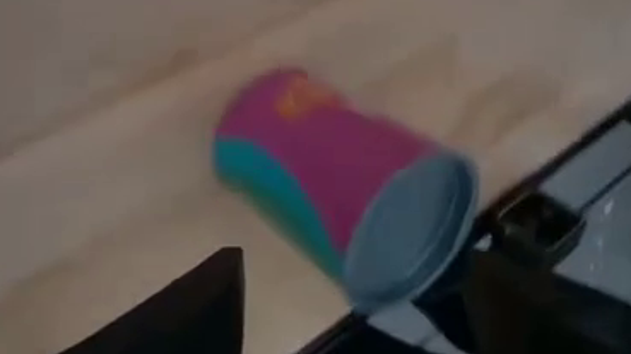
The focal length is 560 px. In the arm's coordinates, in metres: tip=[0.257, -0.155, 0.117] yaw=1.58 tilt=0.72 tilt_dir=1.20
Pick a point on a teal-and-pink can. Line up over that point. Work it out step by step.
Teal-and-pink can: pixel (366, 192)
Spot straight below the gripper: (112, 81)
Gap right in the picture ≈ 0.044 m
Gap up in the picture ≈ -0.022 m
Picture right, in the arm's axes = (cos(yaw), sin(yaw)) = (cos(1.58), sin(1.58)) = (-0.009, 1.000)
Picture up, in the arm's axes = (-sin(yaw), cos(yaw)) = (-1.000, -0.009)
Move = gap right · picture right + gap up · picture up = 0.044 · (-0.009, 1.000) + (-0.022) · (-1.000, -0.009) = (0.022, 0.044) m
Target = tip + move = (0.257, -0.155) + (0.022, 0.044) = (0.279, -0.111) m
Length of the move = √(0.022² + 0.044²) = 0.049 m
Already lined up (within 0.02 m)? 0.049 ≥ 0.02, so no
